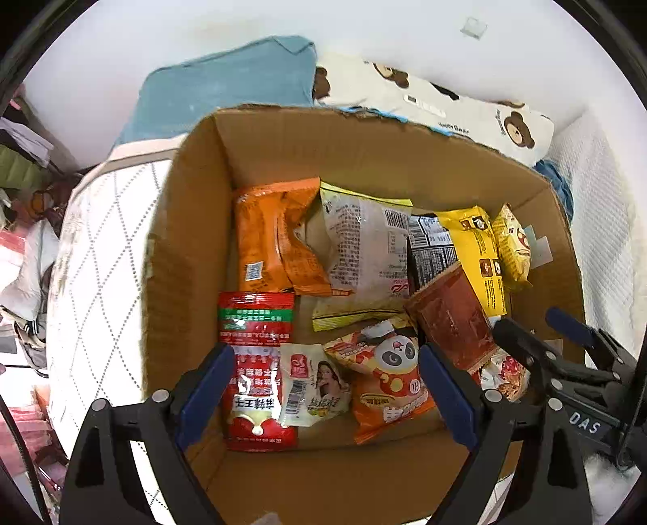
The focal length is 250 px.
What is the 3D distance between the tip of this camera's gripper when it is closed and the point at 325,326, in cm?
5.3

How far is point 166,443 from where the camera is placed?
0.047 m

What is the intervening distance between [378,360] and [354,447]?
87mm

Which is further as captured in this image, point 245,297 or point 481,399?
point 245,297

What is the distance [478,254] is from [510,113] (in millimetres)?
864

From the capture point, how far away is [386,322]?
0.184 m

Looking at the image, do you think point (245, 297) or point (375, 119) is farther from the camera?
point (245, 297)

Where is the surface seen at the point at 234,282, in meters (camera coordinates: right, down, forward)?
(-0.072, 0.007, 0.186)

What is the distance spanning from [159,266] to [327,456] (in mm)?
176

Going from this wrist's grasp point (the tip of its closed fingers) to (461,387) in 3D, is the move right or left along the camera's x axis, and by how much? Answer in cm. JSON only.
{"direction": "right", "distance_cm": 4.9}

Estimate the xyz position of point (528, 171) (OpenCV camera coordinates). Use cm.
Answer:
(18.8, -9.5, 15.8)

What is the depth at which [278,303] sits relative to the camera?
0.579 feet

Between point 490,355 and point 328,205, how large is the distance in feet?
0.595

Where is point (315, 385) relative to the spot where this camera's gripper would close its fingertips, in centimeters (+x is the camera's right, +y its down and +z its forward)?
(-0.7, 3.8, 2.0)

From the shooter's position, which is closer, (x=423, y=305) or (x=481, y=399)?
(x=481, y=399)

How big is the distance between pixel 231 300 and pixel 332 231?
0.091 metres

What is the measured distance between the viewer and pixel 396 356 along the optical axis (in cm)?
16.1

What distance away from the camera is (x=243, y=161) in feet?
0.545

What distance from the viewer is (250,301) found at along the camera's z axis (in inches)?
6.86

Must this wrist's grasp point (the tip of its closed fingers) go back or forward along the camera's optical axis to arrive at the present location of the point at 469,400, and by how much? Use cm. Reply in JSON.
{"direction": "back", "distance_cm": 6.5}

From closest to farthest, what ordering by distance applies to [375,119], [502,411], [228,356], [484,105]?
[502,411] → [228,356] → [375,119] → [484,105]

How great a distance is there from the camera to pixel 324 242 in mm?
206

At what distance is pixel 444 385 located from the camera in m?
0.081

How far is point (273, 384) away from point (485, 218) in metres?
0.244

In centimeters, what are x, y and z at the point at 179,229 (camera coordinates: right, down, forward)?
(-7.9, -2.4, 11.6)

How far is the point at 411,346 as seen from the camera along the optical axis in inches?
6.64

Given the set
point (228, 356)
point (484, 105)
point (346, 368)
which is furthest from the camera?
point (484, 105)
